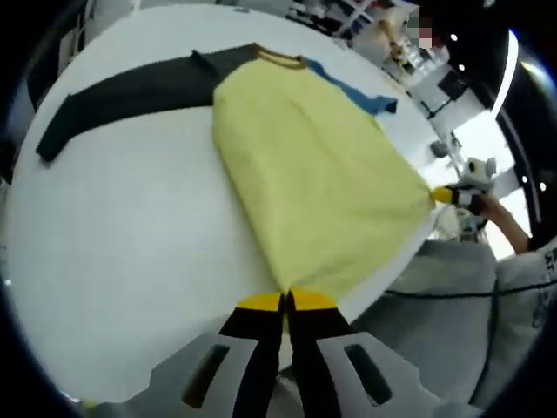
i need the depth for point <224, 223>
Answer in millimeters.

about 151 mm

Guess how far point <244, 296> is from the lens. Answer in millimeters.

about 137 mm

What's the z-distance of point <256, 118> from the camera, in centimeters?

about 18.6 cm

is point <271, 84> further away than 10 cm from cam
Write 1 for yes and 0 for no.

1

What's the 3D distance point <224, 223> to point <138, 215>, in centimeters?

about 7.7 cm

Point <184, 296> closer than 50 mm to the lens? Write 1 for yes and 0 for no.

0

